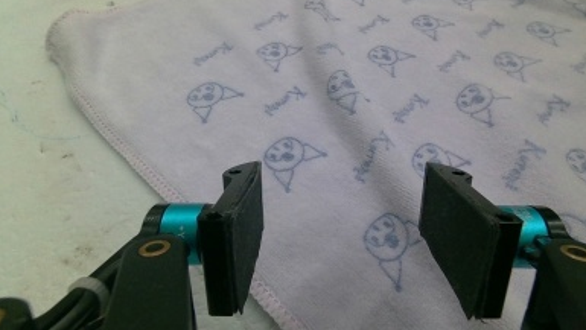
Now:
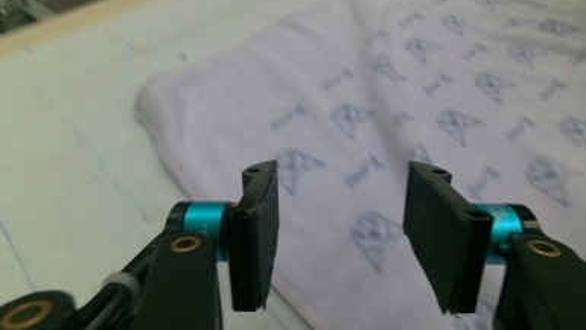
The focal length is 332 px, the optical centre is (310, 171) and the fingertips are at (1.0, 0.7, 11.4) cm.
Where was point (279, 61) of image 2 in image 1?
[211, 5]
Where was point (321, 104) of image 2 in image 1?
[249, 42]
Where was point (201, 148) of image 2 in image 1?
[115, 82]
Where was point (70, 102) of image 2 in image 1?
out of view
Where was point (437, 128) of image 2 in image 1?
[368, 61]
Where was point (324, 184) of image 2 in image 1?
[241, 112]
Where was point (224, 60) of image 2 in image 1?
[152, 4]
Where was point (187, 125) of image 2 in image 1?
[103, 61]
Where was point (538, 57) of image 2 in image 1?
[478, 0]
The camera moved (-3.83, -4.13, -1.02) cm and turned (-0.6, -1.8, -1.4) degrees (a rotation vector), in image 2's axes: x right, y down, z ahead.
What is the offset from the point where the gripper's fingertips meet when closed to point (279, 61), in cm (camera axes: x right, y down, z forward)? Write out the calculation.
Same point in image 1: (211, 5)
Lens distortion: small
With the camera's turn undone = (211, 5) rotated by (0.6, 1.8, 1.4) degrees = (226, 0)
Shift in y = 0 - 61 = -61 px
Pixels from centre = 0 - 171 = -171 px
Depth = (focal length * move down - pixels from centre * move ahead) / shift = (332 * (-4.13) - (-171) * (-1.02)) / (-61) = (-1371.16 - 174.42) / (-61) = -1545.58 / (-61) = 25.3 cm
Right of the camera = (x - centre x) * depth / focal length = (279 - 310) * 25.3 / 332 = -2.4 cm
Down from the camera = (y - centre y) * depth / focal length = (61 - 171) * 25.3 / 332 = -8.4 cm
Offset = (right, down, depth) - fingertips = (-2.4, -8.4, 25.3) - (1.0, 0.7, 11.4) = (-3.4, -9.1, 13.9) cm
Is that point where the fingertips would close? no
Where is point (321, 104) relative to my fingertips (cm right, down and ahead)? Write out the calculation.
Same point in image 1: (249, 42)
Lens distortion: small
With the camera's turn undone = (249, 42) rotated by (0.6, 1.8, 1.4) degrees = (263, 37)
Shift in y = 37 - 104 = -67 px
Pixels from centre = 37 - 171 = -134 px
Depth = (focal length * move down - pixels from centre * move ahead) / shift = (332 * (-4.13) - (-134) * (-1.02)) / (-67) = (-1371.16 - 136.68) / (-67) = -1507.84 / (-67) = 22.5 cm
Right of the camera = (x - centre x) * depth / focal length = (321 - 310) * 22.5 / 332 = 0.7 cm
Down from the camera = (y - centre y) * depth / focal length = (104 - 171) * 22.5 / 332 = -4.5 cm
Offset = (right, down, depth) - fingertips = (0.7, -4.5, 22.5) - (1.0, 0.7, 11.4) = (-0.3, -5.2, 11.1) cm
Is that point where the fingertips would close? no
